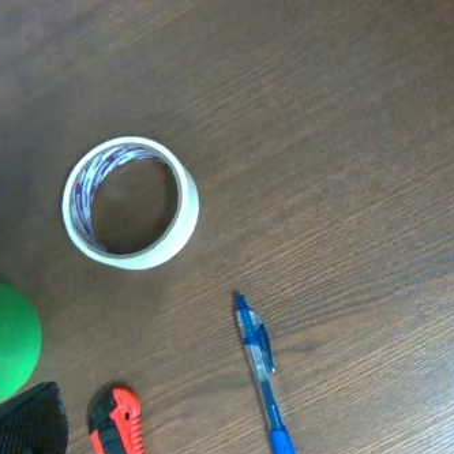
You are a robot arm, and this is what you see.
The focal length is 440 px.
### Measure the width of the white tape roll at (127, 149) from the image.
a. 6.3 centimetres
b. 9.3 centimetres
b

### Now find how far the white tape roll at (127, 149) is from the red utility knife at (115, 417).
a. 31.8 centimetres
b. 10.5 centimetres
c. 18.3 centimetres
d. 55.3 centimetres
c

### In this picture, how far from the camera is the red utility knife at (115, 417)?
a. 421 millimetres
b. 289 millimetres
b

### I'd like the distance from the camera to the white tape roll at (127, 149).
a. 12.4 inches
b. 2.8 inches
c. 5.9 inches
a

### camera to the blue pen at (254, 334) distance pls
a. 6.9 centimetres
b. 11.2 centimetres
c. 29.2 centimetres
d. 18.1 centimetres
c

